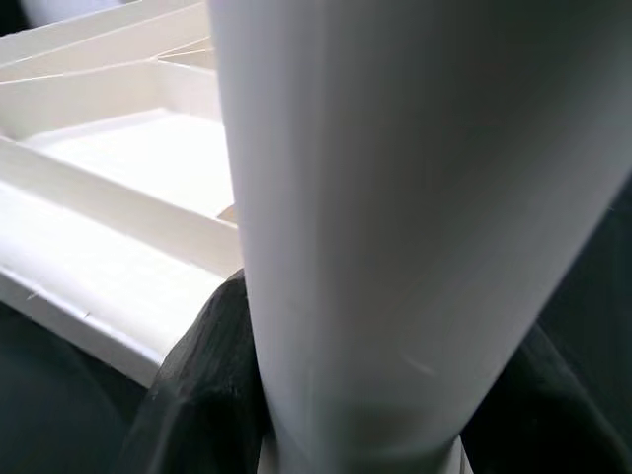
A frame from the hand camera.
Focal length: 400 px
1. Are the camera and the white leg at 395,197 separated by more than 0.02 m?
Yes
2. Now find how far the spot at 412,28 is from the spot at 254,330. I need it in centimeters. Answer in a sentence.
Between the spot at 254,330 and the spot at 412,28, the distance is 4.5 cm.
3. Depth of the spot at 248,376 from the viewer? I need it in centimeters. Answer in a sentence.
From the viewpoint of this photo, the spot at 248,376 is 5.9 cm away.
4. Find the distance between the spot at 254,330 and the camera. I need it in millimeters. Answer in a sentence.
The spot at 254,330 appears at a camera distance of 61 mm.
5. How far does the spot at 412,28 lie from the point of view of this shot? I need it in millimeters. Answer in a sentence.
Seen from the camera, the spot at 412,28 lies at a depth of 37 mm.
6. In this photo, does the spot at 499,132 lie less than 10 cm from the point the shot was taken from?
Yes
